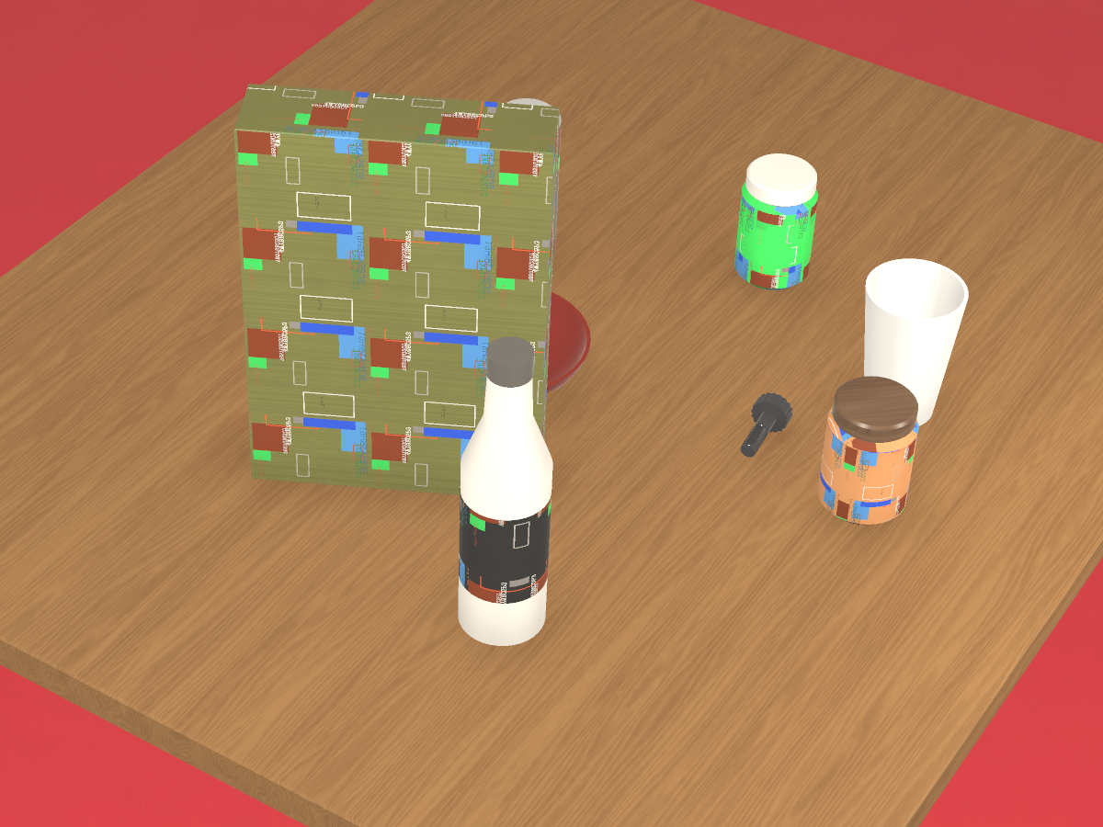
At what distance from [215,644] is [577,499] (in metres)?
0.290

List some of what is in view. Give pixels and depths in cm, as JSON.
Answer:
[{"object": "box", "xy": [387, 276], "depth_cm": 173.0}, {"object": "bottle", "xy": [505, 506], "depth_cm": 165.7}]

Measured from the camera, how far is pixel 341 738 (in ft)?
5.475

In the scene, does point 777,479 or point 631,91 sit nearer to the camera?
point 777,479

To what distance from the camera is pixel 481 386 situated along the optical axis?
1785mm

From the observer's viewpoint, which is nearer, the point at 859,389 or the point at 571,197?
the point at 859,389

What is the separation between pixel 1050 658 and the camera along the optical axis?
2922 mm

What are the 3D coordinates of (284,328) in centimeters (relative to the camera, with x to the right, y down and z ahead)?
(-18.3, -5.8, 176.6)

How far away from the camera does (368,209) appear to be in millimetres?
1696

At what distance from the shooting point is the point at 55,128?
12.015 feet

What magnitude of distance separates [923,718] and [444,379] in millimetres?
400

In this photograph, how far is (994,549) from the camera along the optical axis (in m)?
1.830

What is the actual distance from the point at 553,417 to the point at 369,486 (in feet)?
0.519

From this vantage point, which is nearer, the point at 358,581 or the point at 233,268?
the point at 358,581

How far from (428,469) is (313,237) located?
0.696 ft

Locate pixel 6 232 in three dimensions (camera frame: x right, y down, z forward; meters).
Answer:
(-0.734, -0.243, 3.467)

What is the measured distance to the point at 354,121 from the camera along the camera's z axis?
1.675 meters

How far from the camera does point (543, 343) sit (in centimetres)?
175.6
